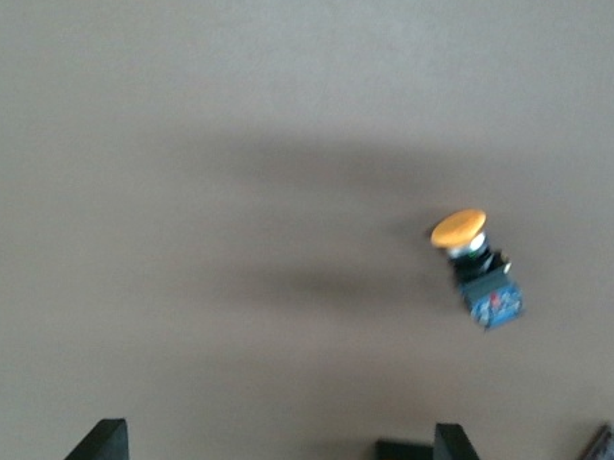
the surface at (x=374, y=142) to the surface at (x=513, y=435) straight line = 26.6 cm.
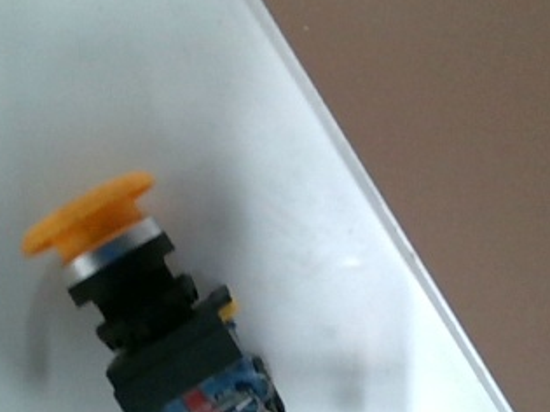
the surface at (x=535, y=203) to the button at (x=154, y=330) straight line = 30.7 cm.
